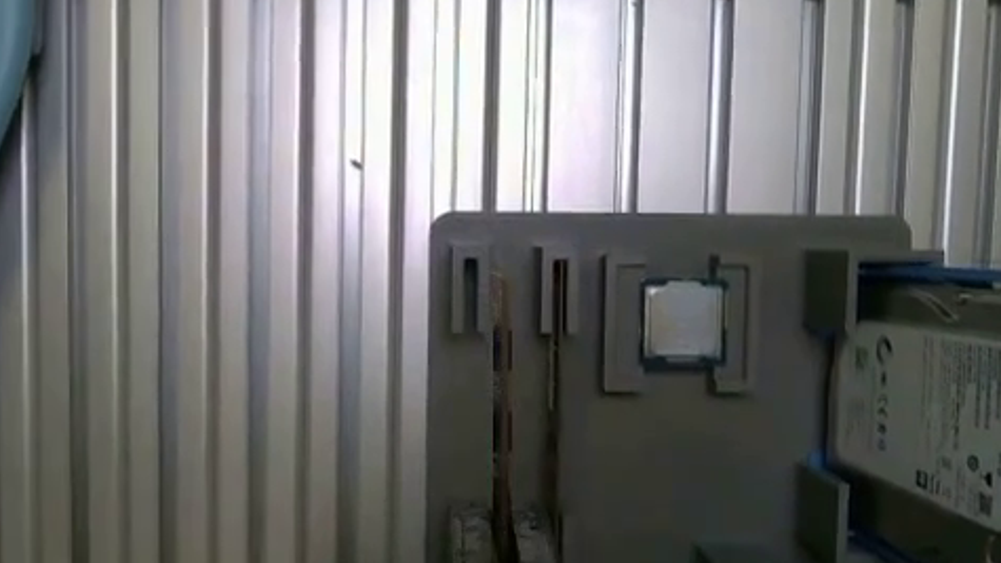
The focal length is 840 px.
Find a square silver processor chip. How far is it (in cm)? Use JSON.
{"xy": [681, 308], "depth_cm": 34.2}
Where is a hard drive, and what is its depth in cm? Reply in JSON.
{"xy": [968, 380], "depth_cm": 26.5}
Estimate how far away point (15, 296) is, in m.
0.359
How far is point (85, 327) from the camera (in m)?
0.362
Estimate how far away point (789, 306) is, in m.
0.353
